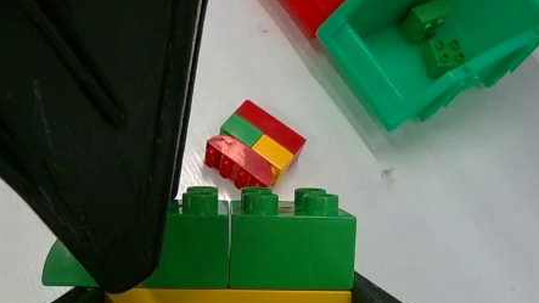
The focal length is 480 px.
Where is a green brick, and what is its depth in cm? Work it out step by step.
Location: (288, 246)
Endpoints: (232, 238), (355, 240)
Apparent size = sqrt((355 - 232)^2 + (240 - 238)^2) = 123 px
True size: about 3.1 cm
Distance from the camera = focal length * true size / apparent size = 480 * 3.1 / 123 = 12.1 cm
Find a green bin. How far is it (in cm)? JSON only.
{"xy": [500, 18], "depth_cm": 45.3}
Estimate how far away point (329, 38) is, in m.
0.439
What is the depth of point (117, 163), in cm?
8.9
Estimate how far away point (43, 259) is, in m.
0.372
